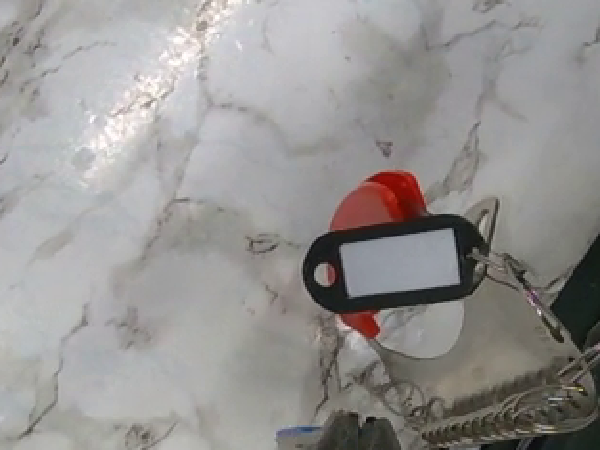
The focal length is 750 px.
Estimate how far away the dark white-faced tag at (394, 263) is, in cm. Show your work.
Physical size ~ 2.1 cm
Edge pixels: (389, 224), (401, 306)
Apparent size = sqrt((401 - 389)**2 + (306 - 224)**2) = 83 px
Depth = focal length * physical size / apparent size = 750 * 2.1 / 83 = 19.0 cm
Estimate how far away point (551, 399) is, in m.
0.187
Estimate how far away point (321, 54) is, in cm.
31.3
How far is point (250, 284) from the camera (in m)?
0.304
